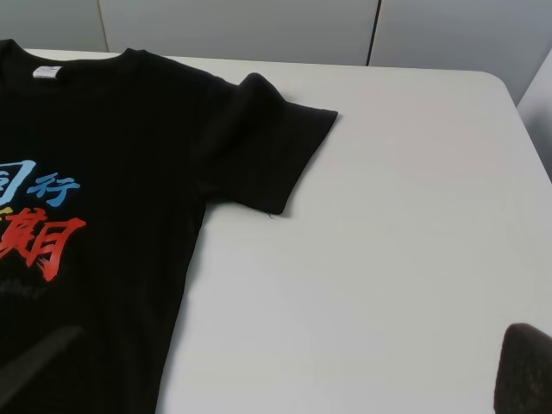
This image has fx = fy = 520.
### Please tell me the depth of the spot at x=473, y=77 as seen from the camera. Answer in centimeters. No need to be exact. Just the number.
67

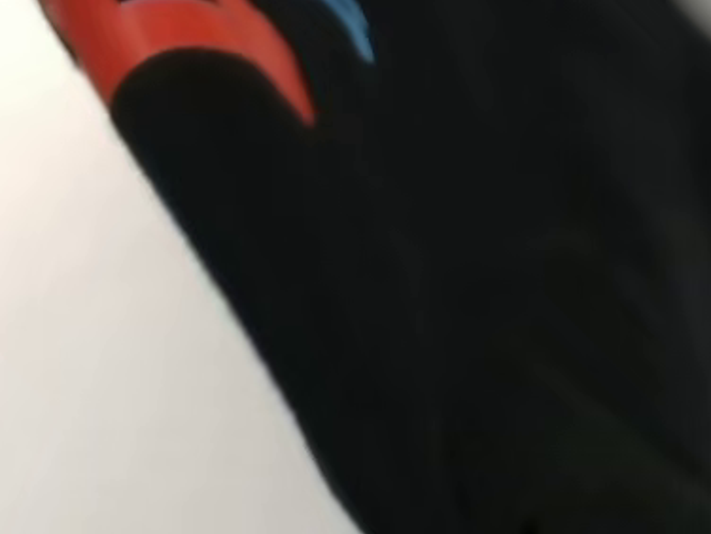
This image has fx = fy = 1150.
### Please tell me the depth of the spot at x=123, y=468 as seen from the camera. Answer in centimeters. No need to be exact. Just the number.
35

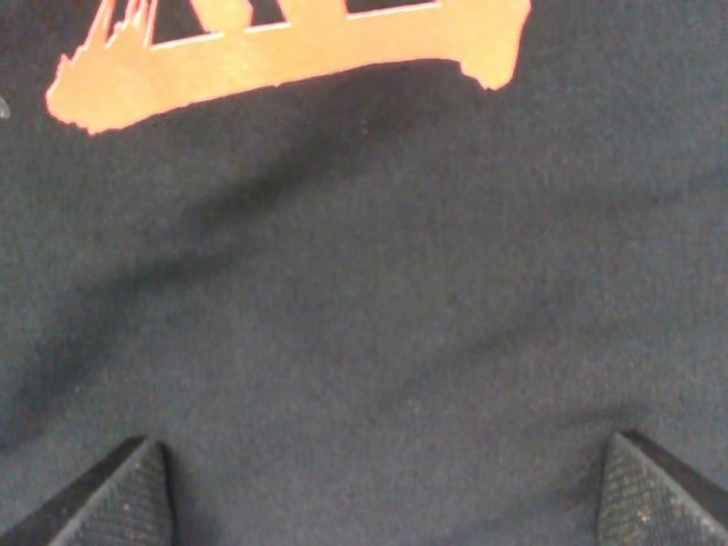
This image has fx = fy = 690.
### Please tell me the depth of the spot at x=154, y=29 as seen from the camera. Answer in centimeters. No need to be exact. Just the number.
10

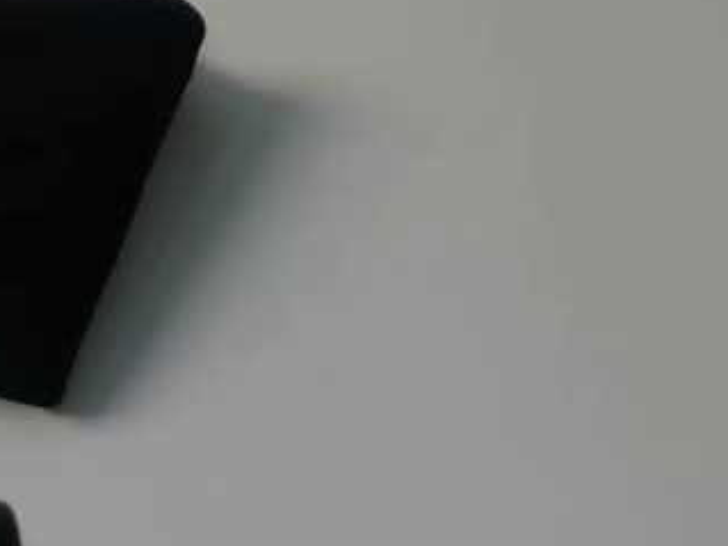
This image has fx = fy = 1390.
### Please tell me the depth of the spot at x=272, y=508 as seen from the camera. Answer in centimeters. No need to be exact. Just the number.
41

